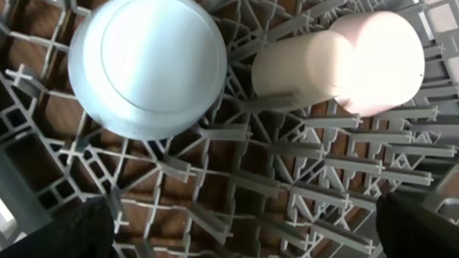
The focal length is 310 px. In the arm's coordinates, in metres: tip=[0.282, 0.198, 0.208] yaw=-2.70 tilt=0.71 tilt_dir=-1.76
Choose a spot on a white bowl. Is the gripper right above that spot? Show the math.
White bowl: at (382, 58)
Where the gripper would land: (134, 159)
Offset right in the picture: about 0.220 m
Offset up in the picture: about 0.100 m
Picture right, in the arm's axes = (cos(yaw), sin(yaw)) = (cos(-2.70), sin(-2.70)) = (-0.904, -0.427)
Picture up, in the arm's axes = (-sin(yaw), cos(yaw)) = (0.427, -0.904)
Move = offset right * picture right + offset up * picture up = 0.220 * (-0.904, -0.427) + 0.100 * (0.427, -0.904) = (-0.156, -0.184) m
New position = tip + move = (0.282, 0.198) + (-0.156, -0.184) = (0.126, 0.014) m
Distance to move = sqrt((-0.156)^2 + (-0.184)^2) = 0.241 m
Lined up (within 0.02 m)? 0.241 >= 0.02, so no
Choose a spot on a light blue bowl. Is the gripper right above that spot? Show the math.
Light blue bowl: at (147, 62)
Where the gripper would land: (134, 159)
Offset right in the picture: about -0.007 m, after correcting for the viewing angle (in raw pixels, the point is right of the landing spot)
Offset up in the picture: about 0.070 m
Picture right, in the arm's axes = (cos(yaw), sin(yaw)) = (cos(-2.70), sin(-2.70)) = (-0.904, -0.427)
Picture up, in the arm's axes = (-sin(yaw), cos(yaw)) = (0.427, -0.904)
Move = offset right * picture right + offset up * picture up = -0.007 * (-0.904, -0.427) + 0.070 * (0.427, -0.904) = (0.036, -0.060) m
New position = tip + move = (0.282, 0.198) + (0.036, -0.060) = (0.318, 0.138) m
Distance to move = sqrt(0.036^2 + (-0.060)^2) = 0.070 m
Lined up (within 0.02 m)? 0.070 >= 0.02, so no
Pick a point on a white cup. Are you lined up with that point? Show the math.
White cup: at (301, 72)
Where the gripper would land: (134, 159)
Offset right in the picture: about 0.121 m
Offset up in the picture: about 0.076 m
Picture right, in the arm's axes = (cos(yaw), sin(yaw)) = (cos(-2.70), sin(-2.70)) = (-0.904, -0.427)
Picture up, in the arm's axes = (-sin(yaw), cos(yaw)) = (0.427, -0.904)
Move = offset right * picture right + offset up * picture up = 0.121 * (-0.904, -0.427) + 0.076 * (0.427, -0.904) = (-0.077, -0.120) m
New position = tip + move = (0.282, 0.198) + (-0.077, -0.120) = (0.205, 0.078) m
Distance to move = sqrt((-0.077)^2 + (-0.120)^2) = 0.143 m
Lined up (within 0.02 m)? 0.143 >= 0.02, so no
